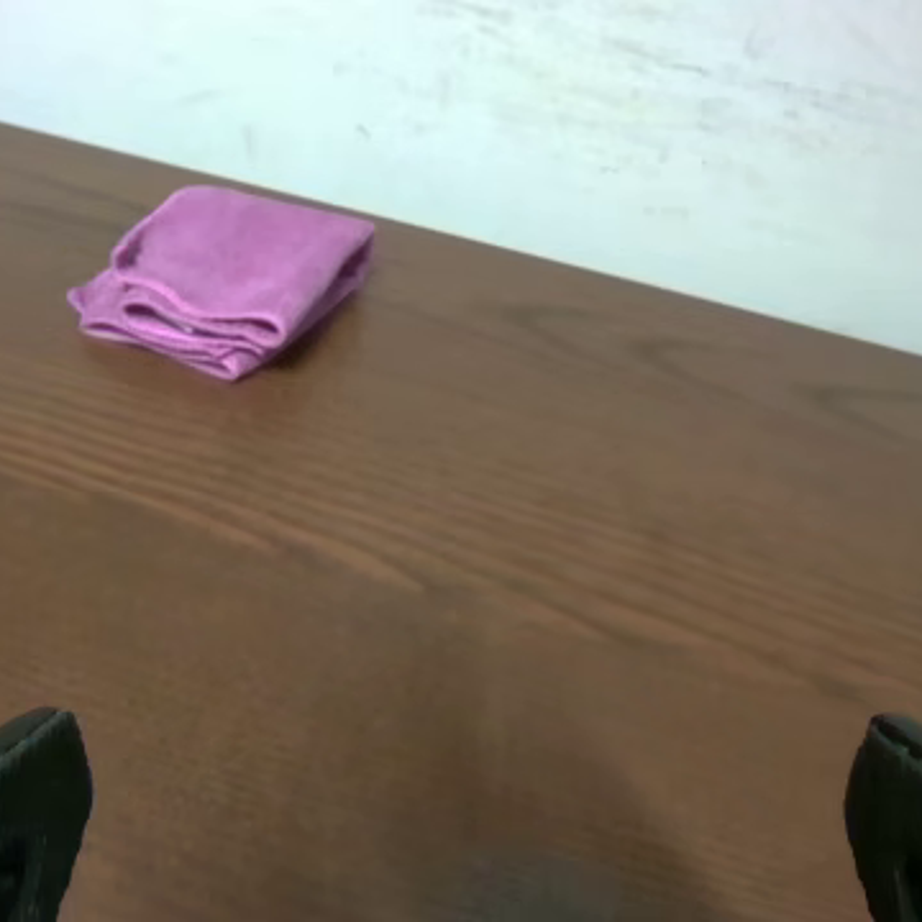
Question: distance gripper fingertips→the purple cloth located at (236,265)?
Answer: 15.5 inches.

